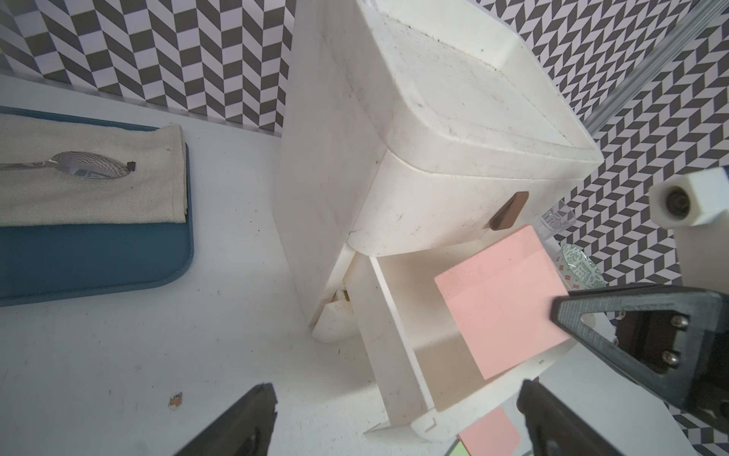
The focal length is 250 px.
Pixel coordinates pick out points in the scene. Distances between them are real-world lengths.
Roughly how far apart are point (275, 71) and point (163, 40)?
0.445ft

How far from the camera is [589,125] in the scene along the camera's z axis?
68.6 cm

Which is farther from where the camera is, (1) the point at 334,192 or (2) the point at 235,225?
(2) the point at 235,225

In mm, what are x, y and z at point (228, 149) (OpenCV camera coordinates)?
(-240, -136, 386)

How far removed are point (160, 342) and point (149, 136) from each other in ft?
0.81

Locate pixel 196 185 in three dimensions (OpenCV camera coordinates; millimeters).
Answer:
(-251, -73, 334)

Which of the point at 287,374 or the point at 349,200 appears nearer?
the point at 349,200

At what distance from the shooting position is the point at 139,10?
311mm

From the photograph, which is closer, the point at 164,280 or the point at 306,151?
the point at 306,151

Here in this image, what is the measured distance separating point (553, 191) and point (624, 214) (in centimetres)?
58.9

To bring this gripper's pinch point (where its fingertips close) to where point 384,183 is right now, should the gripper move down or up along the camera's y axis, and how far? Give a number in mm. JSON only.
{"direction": "up", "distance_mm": 84}

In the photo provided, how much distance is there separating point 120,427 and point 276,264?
7.04 inches

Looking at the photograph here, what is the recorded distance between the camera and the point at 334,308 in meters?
0.24

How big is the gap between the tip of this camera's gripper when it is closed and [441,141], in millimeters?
108

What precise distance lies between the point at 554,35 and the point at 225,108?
610 mm

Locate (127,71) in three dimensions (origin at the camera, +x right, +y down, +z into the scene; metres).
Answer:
(-0.355, -0.222, 0.349)

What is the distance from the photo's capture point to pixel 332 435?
9.84 inches

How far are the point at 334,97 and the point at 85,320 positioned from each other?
281mm

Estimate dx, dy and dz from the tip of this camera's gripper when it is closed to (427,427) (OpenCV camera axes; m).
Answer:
(0.024, 0.051, 0.057)

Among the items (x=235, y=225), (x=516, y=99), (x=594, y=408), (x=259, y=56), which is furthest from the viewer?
(x=594, y=408)

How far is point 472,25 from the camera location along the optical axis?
0.29m

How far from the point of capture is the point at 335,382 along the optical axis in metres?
0.28

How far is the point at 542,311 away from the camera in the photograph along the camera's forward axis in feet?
0.60

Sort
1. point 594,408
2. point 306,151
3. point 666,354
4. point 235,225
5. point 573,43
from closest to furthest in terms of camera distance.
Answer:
1. point 666,354
2. point 306,151
3. point 235,225
4. point 594,408
5. point 573,43

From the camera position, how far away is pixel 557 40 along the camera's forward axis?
0.49 meters

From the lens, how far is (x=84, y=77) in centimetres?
34.2

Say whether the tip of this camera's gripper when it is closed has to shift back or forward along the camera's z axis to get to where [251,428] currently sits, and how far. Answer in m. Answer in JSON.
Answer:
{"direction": "back", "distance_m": 0.018}
